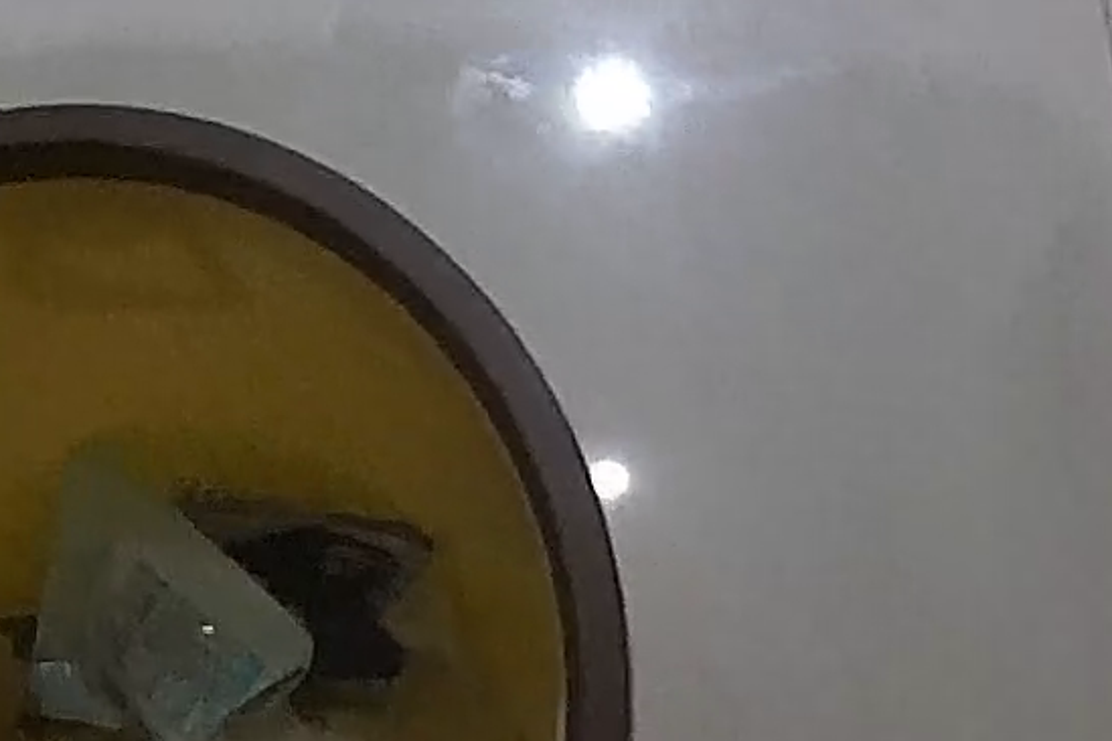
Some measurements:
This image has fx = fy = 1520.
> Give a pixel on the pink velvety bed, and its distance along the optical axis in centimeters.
I'd need a view that shows the pink velvety bed, and this one doesn't.
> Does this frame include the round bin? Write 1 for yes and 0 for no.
1
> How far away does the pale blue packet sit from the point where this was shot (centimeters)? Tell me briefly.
The camera is 46.7cm from the pale blue packet.
